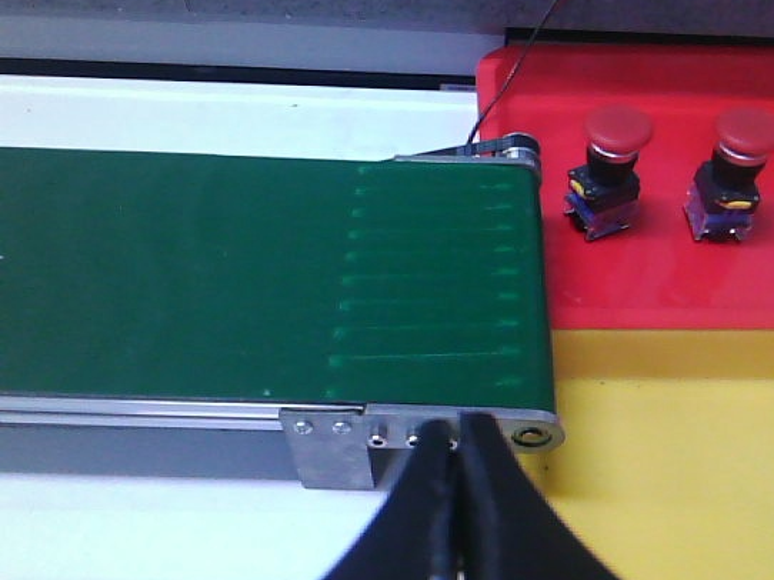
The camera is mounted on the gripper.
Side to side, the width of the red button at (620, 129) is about 3.5 cm.
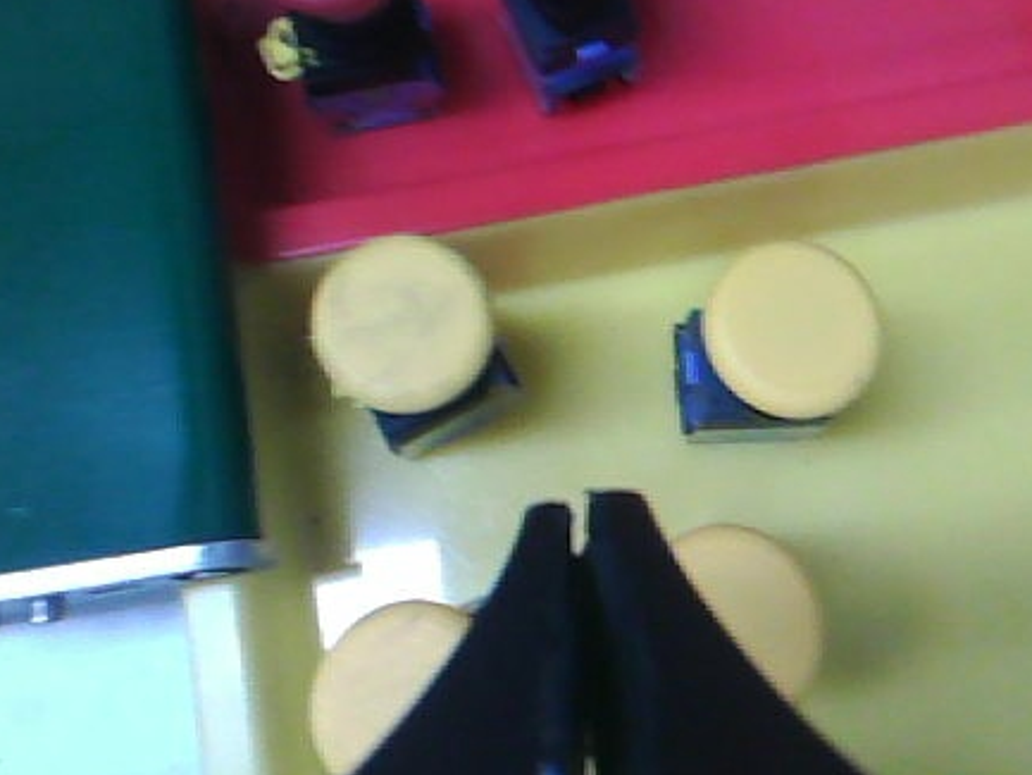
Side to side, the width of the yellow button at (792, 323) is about 3.7 cm.
